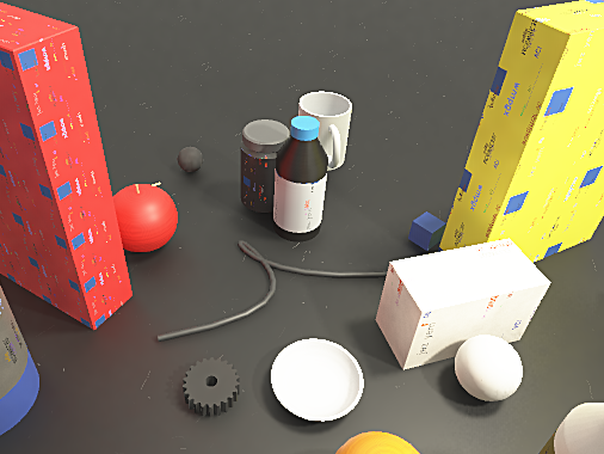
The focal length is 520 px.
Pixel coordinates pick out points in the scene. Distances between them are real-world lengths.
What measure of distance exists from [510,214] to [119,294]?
40.0 centimetres

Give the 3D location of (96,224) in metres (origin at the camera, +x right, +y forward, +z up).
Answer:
(-0.181, 0.454, 0.003)

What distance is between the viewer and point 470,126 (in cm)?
86.8

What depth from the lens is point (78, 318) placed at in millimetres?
514

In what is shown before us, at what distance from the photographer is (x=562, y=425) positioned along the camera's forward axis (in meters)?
0.349

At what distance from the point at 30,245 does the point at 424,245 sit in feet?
1.399

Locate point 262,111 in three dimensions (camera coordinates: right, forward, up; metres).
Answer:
(-0.066, 0.859, 0.191)

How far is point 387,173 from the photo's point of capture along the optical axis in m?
0.748

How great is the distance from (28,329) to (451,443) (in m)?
0.407

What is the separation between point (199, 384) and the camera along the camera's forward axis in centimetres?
45.8

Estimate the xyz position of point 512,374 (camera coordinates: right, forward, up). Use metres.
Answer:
(0.178, 0.454, -0.125)

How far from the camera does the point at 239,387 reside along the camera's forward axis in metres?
0.467

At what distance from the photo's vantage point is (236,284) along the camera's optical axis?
56.9 cm

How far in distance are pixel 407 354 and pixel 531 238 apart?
0.696ft

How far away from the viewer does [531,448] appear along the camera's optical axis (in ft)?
1.497

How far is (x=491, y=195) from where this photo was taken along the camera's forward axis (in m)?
0.518
